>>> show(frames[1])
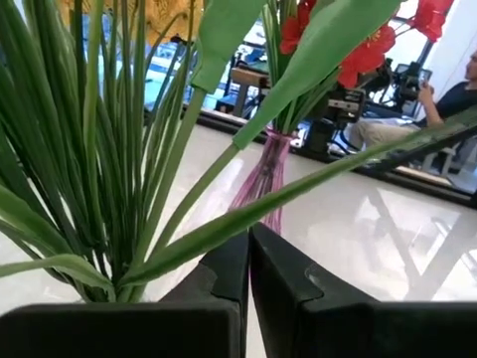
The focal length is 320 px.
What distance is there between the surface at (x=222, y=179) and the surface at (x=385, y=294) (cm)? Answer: 28
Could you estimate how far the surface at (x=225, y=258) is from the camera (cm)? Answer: 8
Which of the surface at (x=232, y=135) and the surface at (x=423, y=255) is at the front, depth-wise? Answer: surface at (x=423, y=255)
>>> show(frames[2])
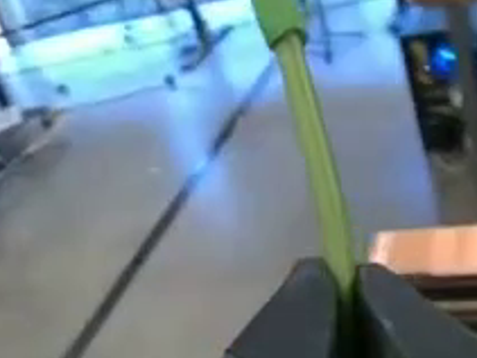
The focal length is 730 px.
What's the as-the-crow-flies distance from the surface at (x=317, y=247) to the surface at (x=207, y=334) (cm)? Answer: 48
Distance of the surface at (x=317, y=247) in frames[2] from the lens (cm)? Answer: 241
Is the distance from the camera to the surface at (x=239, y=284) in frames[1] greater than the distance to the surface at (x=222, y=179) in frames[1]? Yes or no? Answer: No.
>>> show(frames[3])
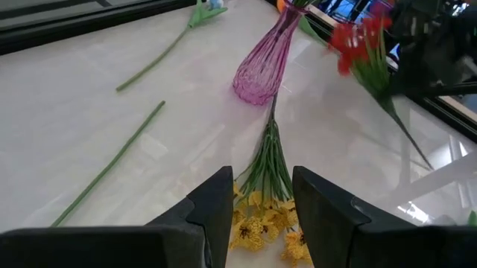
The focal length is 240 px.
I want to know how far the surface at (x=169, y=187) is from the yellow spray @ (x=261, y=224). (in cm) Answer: 10
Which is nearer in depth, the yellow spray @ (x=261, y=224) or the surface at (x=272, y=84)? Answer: yellow spray @ (x=261, y=224)
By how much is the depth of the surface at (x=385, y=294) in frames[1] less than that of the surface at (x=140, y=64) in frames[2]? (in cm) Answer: 428
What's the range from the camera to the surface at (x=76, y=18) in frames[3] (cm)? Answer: 32
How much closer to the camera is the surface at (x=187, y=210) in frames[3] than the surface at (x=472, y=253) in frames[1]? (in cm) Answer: 45
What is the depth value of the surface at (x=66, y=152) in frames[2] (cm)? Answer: 383
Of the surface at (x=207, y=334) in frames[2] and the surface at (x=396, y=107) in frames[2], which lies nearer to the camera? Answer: surface at (x=207, y=334) in frames[2]
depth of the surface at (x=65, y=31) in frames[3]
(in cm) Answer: 31
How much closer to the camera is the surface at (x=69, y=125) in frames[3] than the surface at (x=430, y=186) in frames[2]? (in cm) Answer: 227
